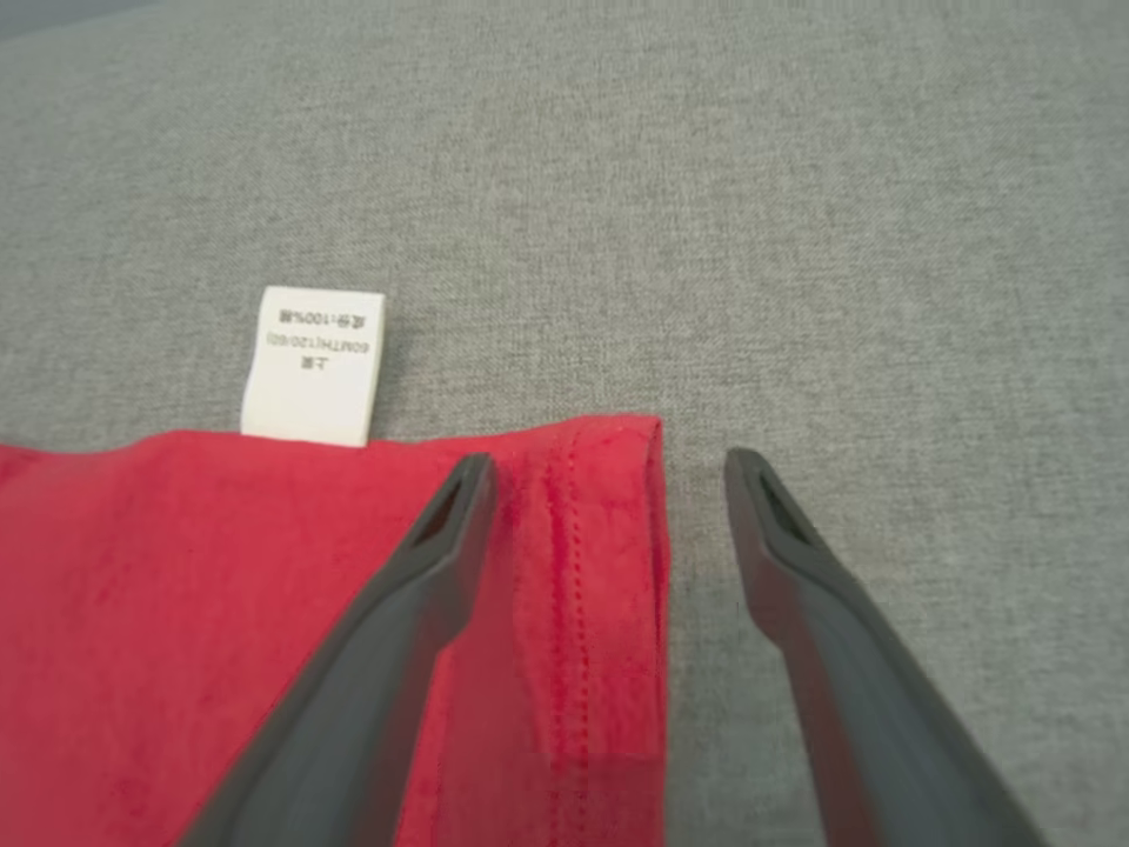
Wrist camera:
object width the white care label: 1 inch.
the garment depth from viewpoint: 4 inches.
